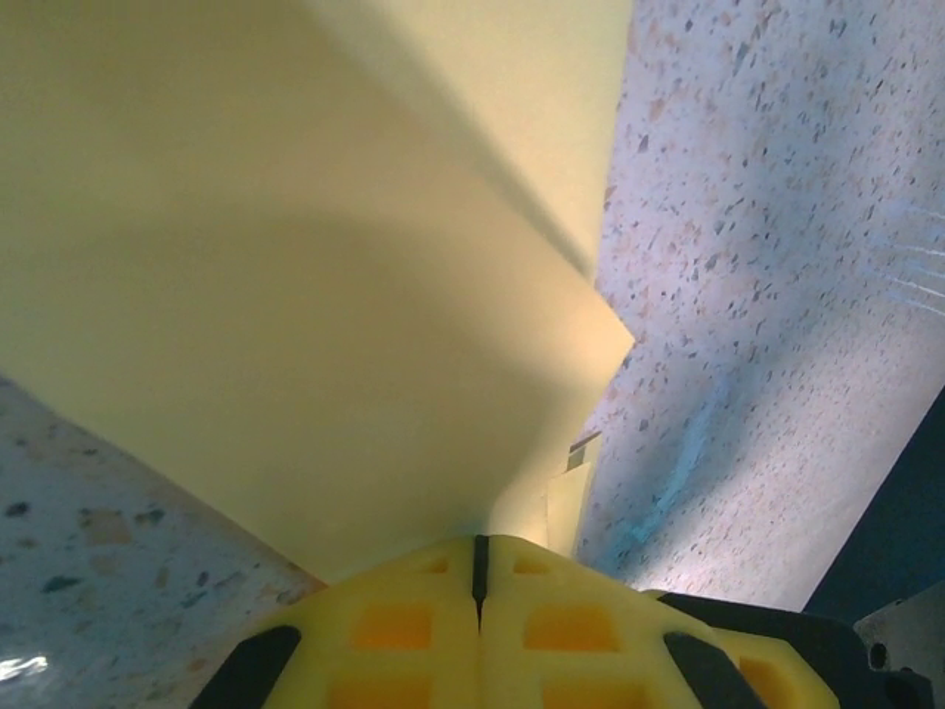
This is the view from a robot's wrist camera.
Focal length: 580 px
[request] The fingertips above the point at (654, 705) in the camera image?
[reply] yes
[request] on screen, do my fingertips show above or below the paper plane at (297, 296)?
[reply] below
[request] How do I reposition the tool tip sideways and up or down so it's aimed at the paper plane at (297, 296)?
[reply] 0.7 inches left / 2.1 inches up
